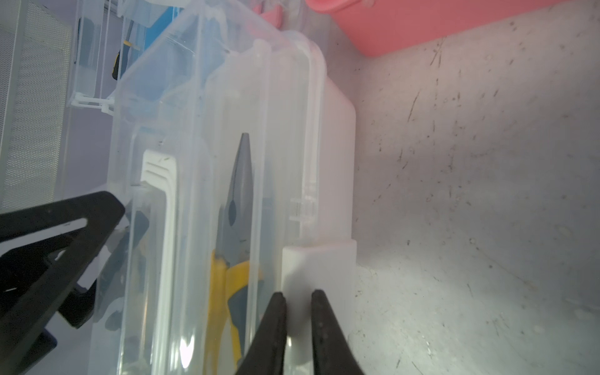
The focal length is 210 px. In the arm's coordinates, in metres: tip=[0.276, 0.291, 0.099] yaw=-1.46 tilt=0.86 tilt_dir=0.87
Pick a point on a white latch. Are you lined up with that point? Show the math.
White latch: pixel (320, 266)
Going straight down, the gripper lands at: (368, 267)
Gap right in the picture ~ 0.009 m, ignoring height (the point only appears left of the landing spot because of the viewpoint)
Gap up in the picture ~ 0.016 m
Picture right, in the arm's axes = (cos(yaw), sin(yaw)) = (cos(-1.46), sin(-1.46)) = (0.111, -0.994)
Picture up, in the arm's axes = (-sin(yaw), cos(yaw)) = (0.994, 0.111)
Move = gap right * picture right + gap up * picture up = 0.009 * (0.111, -0.994) + 0.016 * (0.994, 0.111) = (0.017, -0.007) m
Target = tip + move = (0.276, 0.291) + (0.017, -0.007) = (0.293, 0.284) m
Length of the move = sqrt(0.017**2 + (-0.007)**2) = 0.018 m
Lined up (within 0.02 m)? 0.018 < 0.02, so yes
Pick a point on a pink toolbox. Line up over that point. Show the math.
Pink toolbox: pixel (406, 25)
Going straight down, the gripper lands at: (368, 267)
Gap right in the picture ~ 0.041 m
Gap up in the picture ~ 0.147 m
Picture right, in the arm's axes = (cos(yaw), sin(yaw)) = (cos(-1.46), sin(-1.46)) = (0.111, -0.994)
Picture up, in the arm's axes = (-sin(yaw), cos(yaw)) = (0.994, 0.111)
Move = gap right * picture right + gap up * picture up = 0.041 * (0.111, -0.994) + 0.147 * (0.994, 0.111) = (0.151, -0.024) m
Target = tip + move = (0.276, 0.291) + (0.151, -0.024) = (0.427, 0.267) m
Length of the move = sqrt(0.151**2 + (-0.024)**2) = 0.153 m
Lined up to begin with (within 0.02 m)? 0.153 >= 0.02, so no
